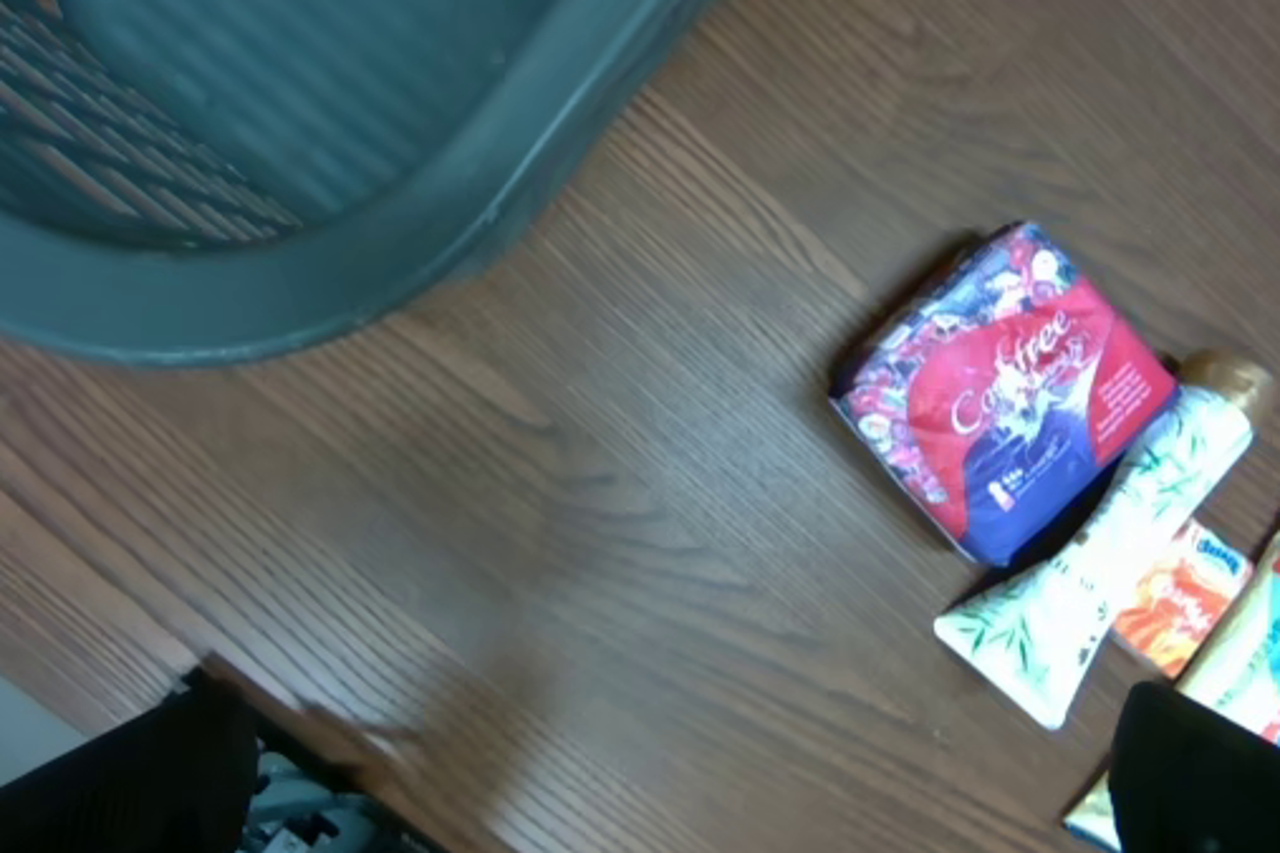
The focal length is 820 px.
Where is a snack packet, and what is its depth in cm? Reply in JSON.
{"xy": [1190, 586], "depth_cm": 42.6}
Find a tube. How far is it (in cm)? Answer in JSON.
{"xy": [1028, 629], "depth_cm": 40.4}
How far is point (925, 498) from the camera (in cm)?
38.4
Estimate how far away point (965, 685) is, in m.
0.447
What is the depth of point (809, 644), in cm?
43.5
